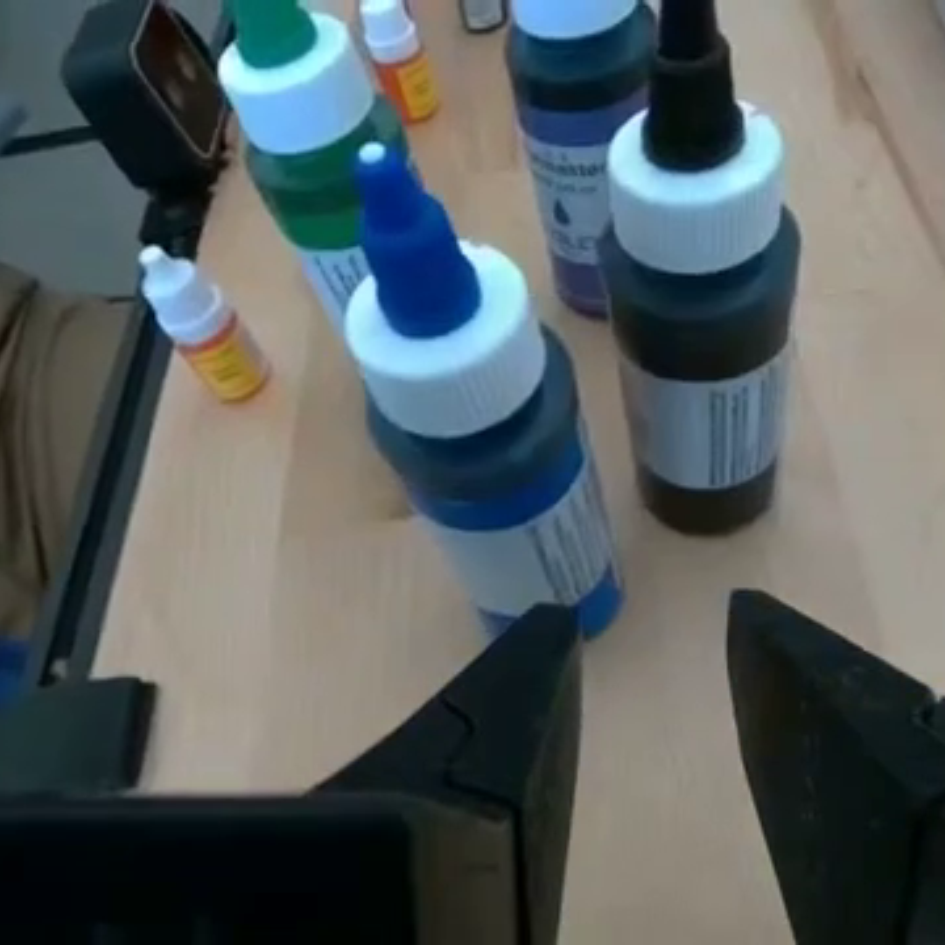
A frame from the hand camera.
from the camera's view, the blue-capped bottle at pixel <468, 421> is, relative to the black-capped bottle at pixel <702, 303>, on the left.
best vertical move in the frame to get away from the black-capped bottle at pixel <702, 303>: down
